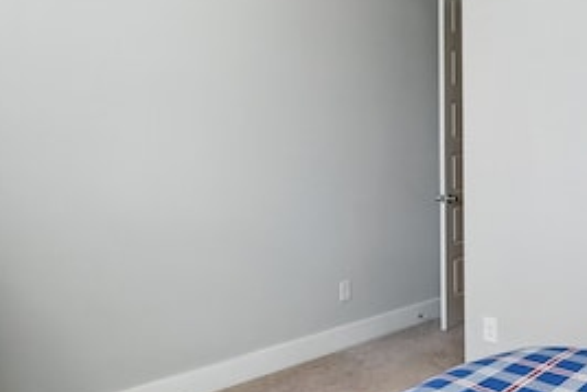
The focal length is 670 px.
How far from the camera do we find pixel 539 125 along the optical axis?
2.65 meters

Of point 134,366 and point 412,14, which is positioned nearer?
point 134,366

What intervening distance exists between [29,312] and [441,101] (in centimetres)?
231

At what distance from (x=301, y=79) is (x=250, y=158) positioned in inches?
20.4

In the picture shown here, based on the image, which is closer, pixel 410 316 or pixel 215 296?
pixel 215 296

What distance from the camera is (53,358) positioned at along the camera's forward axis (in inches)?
114

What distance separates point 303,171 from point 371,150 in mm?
520

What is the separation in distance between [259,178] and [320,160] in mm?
407

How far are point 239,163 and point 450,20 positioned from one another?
157cm

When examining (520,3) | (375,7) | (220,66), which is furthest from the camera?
(375,7)

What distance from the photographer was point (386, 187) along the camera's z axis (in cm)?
401

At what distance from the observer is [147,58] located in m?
3.02

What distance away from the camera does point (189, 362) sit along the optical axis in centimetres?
329

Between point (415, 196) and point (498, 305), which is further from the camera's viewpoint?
point (415, 196)

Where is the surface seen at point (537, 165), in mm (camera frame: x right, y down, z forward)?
(1014, -127, 2678)

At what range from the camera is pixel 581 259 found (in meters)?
2.55

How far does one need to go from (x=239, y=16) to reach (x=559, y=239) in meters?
1.83

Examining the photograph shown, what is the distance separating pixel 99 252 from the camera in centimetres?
298

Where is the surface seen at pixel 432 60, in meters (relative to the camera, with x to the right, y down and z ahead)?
(0.90, -0.87, 4.17)

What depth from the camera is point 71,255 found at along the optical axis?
290 cm

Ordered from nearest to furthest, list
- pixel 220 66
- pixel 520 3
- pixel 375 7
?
1. pixel 520 3
2. pixel 220 66
3. pixel 375 7

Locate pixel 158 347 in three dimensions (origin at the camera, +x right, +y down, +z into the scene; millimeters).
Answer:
(-591, 675, 3183)

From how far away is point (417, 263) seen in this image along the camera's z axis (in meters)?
4.24
